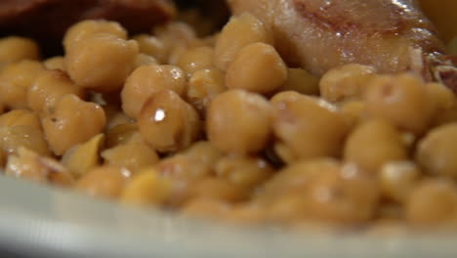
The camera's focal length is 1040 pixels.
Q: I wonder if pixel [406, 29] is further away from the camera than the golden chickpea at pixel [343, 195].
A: Yes
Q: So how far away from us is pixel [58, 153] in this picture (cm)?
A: 22 centimetres
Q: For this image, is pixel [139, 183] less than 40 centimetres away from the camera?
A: Yes
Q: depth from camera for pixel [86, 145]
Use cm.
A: 22 centimetres
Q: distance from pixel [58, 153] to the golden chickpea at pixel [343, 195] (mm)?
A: 74 millimetres
